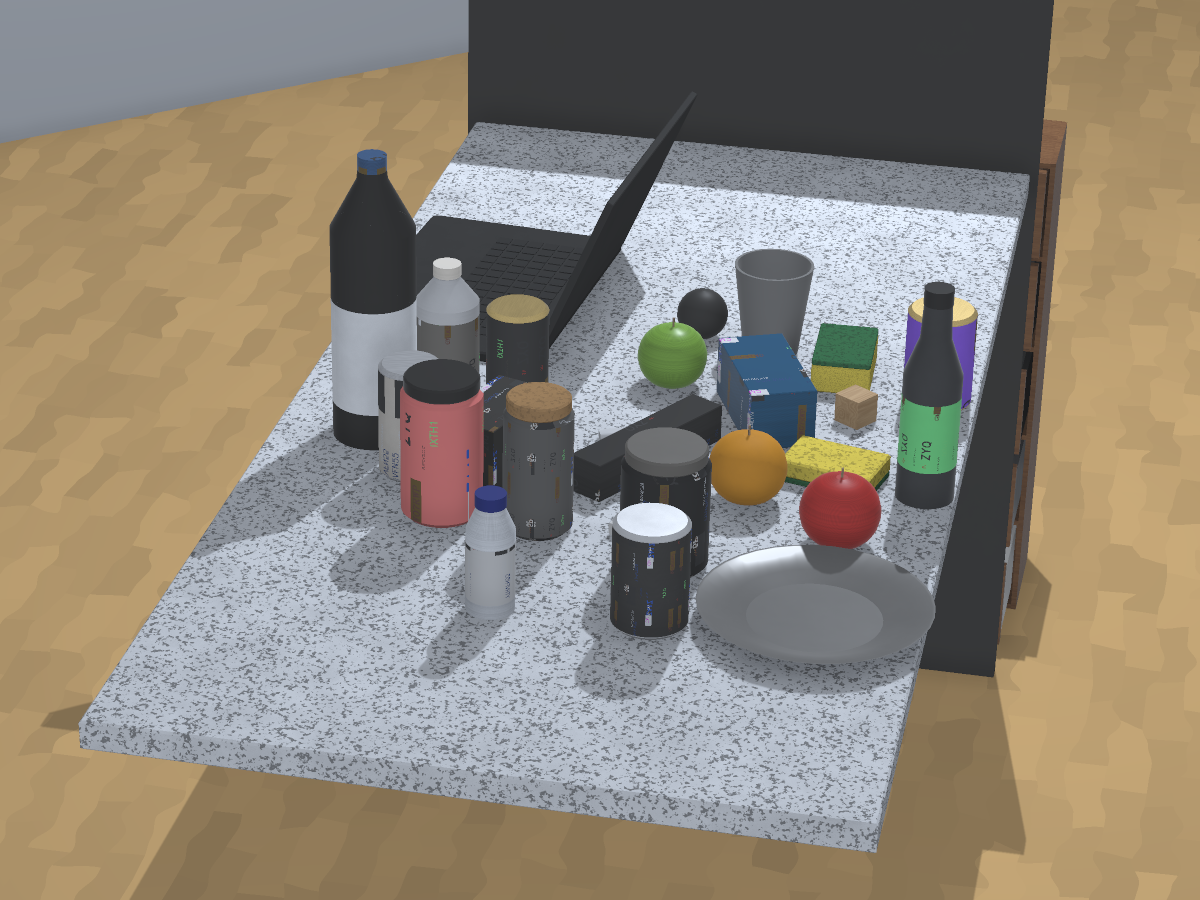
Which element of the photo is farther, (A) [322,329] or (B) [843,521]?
(A) [322,329]

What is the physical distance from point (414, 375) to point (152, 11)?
3.102 metres

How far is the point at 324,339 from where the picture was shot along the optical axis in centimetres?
531.8

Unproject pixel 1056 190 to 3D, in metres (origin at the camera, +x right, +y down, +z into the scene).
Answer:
(0.611, -0.347, 4.344)

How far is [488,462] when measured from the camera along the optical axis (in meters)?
3.257

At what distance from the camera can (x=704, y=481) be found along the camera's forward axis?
3.092 metres

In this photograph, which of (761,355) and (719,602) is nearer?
(719,602)

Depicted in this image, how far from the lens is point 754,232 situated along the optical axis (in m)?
3.891

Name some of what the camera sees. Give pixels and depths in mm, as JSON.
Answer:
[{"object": "bottle", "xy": [449, 315], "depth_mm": 3435}]

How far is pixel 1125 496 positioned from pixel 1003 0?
113.6 centimetres

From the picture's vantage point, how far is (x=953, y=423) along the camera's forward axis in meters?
3.238

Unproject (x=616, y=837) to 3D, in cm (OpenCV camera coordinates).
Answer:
(2.1, 48.2, 404.4)

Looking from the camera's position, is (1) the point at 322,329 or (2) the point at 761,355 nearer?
(2) the point at 761,355

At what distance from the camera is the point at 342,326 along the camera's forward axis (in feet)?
10.864

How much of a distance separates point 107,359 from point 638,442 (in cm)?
228.8

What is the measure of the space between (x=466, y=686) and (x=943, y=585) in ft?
5.002

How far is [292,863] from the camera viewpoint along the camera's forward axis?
397.9 cm

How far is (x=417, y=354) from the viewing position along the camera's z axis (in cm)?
328.7
